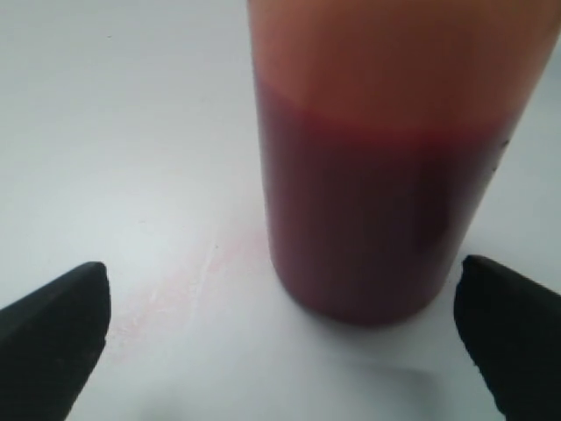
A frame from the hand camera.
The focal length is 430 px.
(1) How far off is point 301,221 from whoever took this picture? [cm] Tell me briefly.
Solution: Depth: 11.9 cm.
(2) How far away does point 504,273 sit from the point where this was shot? [cm] Tell me briefly.
Solution: Close to 9.4 cm.
(3) Camera-to-point 394,80 range? [cm] Tell me briefly.
Solution: Approximately 7.7 cm.
(4) For my depth test, please say which of point 384,31 and point 312,286 is the farther object. Tell me briefly.
Solution: Point 312,286 is the more distant one.
(5) Of point 136,90 and point 363,327, which lies nearer to the camera? Tell me briefly.
Solution: Should be point 363,327.
(6) What is the distance between point 301,221 and point 504,273, measured point to point? [cm] Tell me briefly.
Solution: About 5.0 cm, straight-line.
